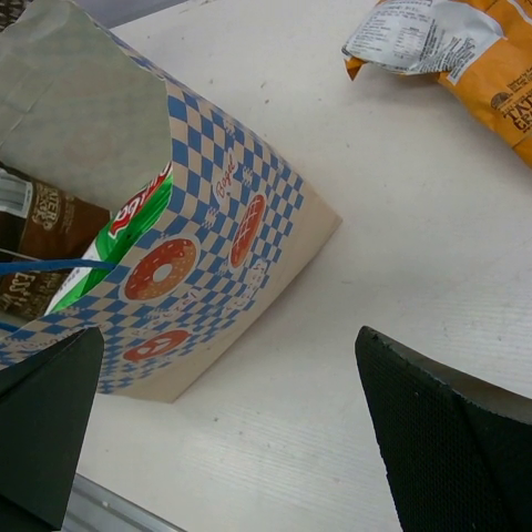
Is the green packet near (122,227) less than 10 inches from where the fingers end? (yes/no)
yes
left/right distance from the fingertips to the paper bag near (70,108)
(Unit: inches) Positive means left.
+5.4
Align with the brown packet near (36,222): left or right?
left
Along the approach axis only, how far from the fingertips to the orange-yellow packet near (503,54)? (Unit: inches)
10.0
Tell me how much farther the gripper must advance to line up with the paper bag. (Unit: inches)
10.5
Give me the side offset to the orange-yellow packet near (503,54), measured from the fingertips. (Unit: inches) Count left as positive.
-8.2
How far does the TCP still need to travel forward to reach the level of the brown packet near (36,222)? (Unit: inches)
7.8
